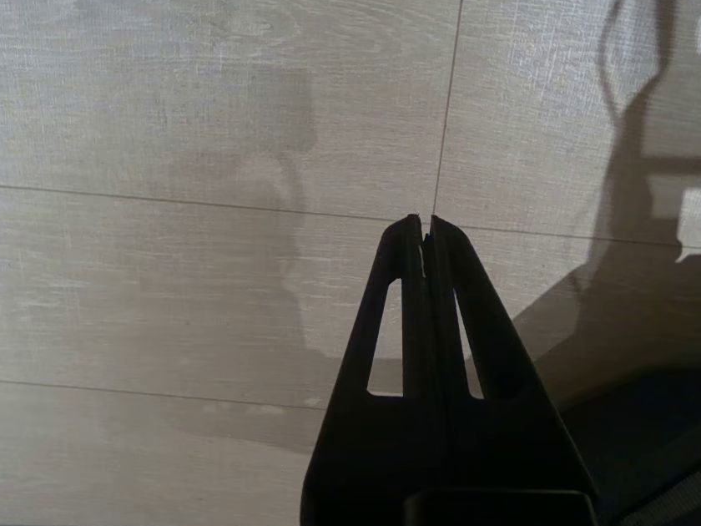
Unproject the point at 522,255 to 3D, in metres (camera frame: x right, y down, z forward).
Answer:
(0.146, -0.006, 0.451)

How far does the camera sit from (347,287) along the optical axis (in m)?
0.47

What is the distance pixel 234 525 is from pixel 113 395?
19.4 cm

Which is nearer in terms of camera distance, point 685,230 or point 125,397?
point 685,230

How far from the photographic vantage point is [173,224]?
0.46 m

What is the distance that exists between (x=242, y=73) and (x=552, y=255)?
0.29 metres

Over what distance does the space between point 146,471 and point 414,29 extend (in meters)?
0.50

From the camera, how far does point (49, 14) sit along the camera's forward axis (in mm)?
403

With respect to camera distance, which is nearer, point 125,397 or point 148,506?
point 125,397

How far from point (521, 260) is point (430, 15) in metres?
0.21

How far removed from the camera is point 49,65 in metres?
0.42

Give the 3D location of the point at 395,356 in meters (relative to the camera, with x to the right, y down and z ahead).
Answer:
(0.041, 0.084, 0.490)

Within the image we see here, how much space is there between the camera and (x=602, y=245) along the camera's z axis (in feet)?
1.45

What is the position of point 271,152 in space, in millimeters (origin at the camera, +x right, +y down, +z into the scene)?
(-62, -88, 431)

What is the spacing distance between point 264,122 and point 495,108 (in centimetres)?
17.8

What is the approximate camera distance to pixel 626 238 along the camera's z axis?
0.44m

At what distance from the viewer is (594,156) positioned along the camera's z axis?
0.41 metres

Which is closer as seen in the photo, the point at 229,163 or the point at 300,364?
the point at 229,163

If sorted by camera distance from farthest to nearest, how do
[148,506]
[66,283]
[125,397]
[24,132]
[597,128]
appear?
[148,506] → [125,397] → [66,283] → [24,132] → [597,128]

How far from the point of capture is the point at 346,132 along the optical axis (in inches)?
16.58

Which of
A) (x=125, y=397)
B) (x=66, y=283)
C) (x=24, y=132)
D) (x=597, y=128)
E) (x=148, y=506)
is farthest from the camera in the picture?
(x=148, y=506)

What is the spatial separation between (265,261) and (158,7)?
20.8cm

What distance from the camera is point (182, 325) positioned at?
499 mm
